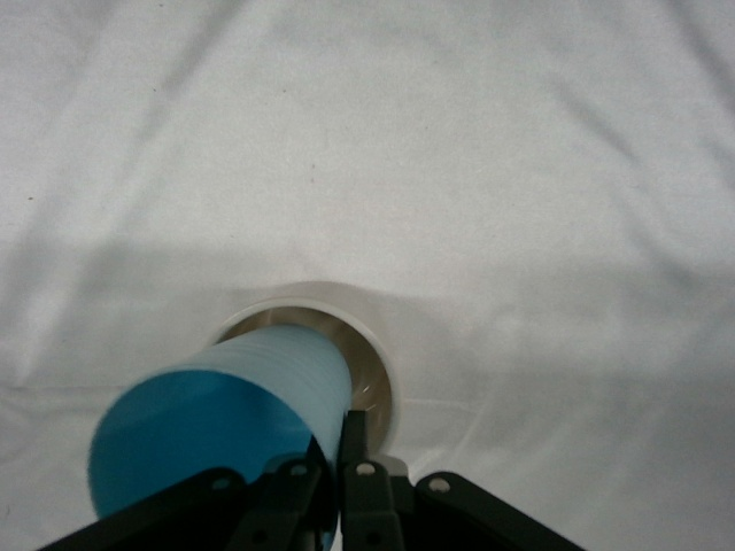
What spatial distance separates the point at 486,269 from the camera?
10.58 inches

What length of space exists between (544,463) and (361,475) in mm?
213

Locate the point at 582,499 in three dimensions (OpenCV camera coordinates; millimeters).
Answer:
(137, 142, 286)

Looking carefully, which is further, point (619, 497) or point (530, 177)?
point (619, 497)

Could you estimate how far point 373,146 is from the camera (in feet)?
0.859

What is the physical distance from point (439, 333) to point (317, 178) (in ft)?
0.392

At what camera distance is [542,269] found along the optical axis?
0.268m

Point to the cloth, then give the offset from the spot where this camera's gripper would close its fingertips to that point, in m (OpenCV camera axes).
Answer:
(459, 138), offset (0.062, -0.145, 0.095)

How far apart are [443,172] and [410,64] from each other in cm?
6.4

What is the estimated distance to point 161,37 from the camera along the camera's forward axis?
0.258 m

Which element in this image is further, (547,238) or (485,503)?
(547,238)

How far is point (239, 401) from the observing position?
210 millimetres

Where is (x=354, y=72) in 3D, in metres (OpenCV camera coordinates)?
(-0.010, -0.120, 0.257)

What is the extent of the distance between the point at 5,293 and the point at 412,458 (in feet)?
0.920

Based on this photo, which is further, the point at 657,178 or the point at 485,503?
the point at 657,178

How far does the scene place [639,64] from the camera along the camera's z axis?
251 mm

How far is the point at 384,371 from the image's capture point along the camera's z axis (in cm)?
27.3

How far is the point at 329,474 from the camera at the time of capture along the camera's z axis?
128 mm

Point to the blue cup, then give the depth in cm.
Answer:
(218,425), 19.6 cm
